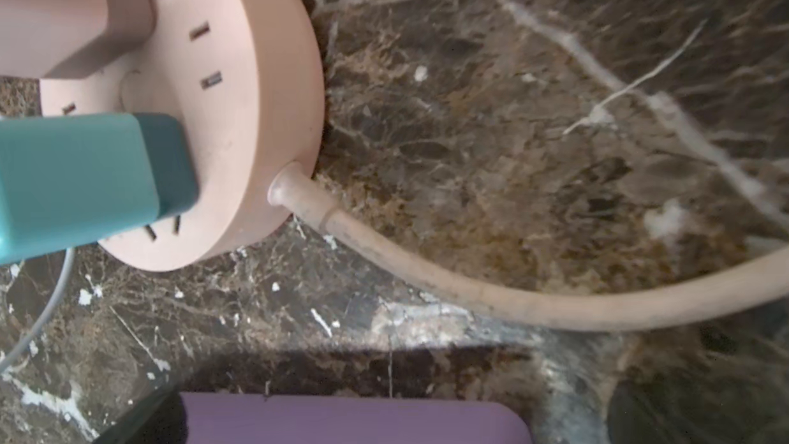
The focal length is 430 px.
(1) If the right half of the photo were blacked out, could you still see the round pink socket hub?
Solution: yes
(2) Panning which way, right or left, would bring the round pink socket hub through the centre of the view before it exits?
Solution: left
